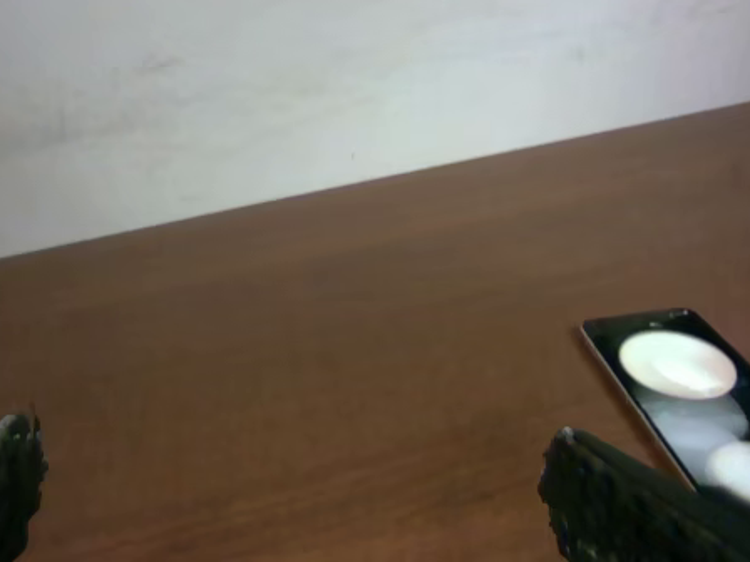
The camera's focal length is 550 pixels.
1. Does the phone appear on the left or right relative to the tool tip?
right
2. Tell me the distance from the camera to the phone.
260 millimeters
